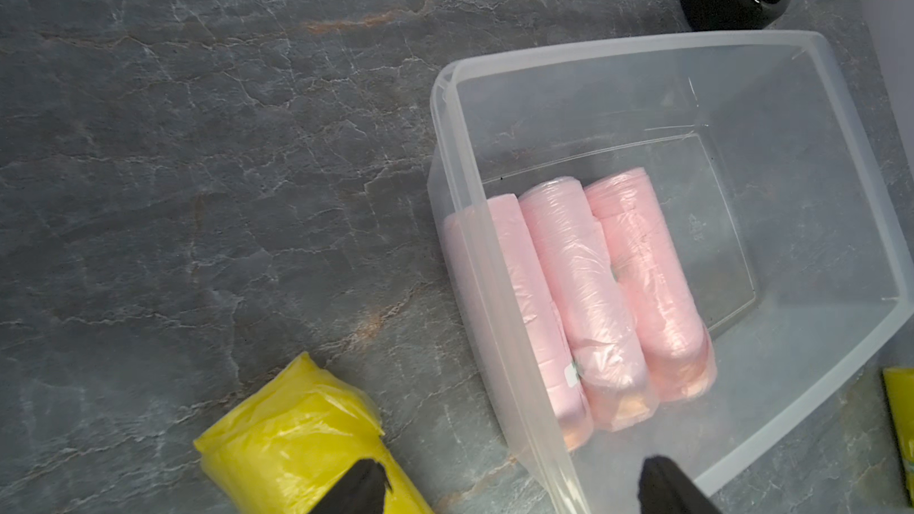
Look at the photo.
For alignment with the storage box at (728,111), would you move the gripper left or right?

right

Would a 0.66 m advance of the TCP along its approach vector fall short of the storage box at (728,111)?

no

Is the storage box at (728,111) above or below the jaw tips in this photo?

above

